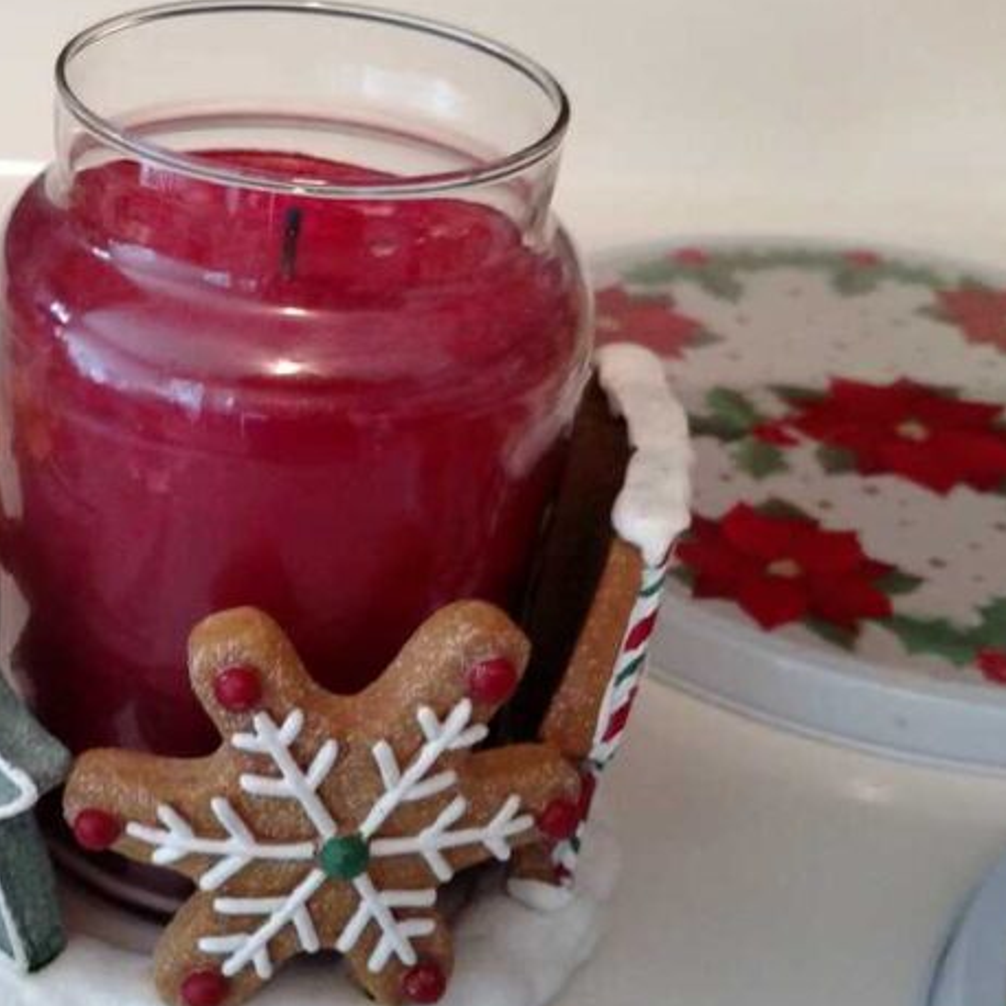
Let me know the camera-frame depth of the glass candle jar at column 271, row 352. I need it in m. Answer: Around 0.372 meters.
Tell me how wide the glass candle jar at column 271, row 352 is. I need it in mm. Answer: Around 99 millimeters.
